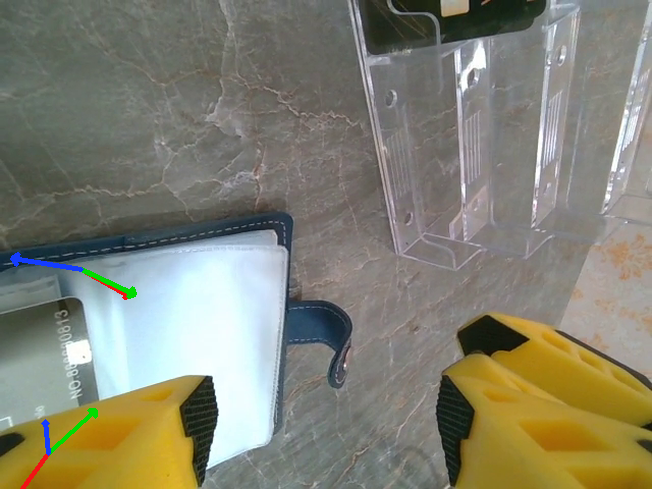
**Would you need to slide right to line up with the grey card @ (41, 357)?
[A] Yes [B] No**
[B] No

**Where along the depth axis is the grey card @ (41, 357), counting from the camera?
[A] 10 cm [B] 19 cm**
[A] 10 cm

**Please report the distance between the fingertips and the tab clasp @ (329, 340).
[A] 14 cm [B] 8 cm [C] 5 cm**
[B] 8 cm

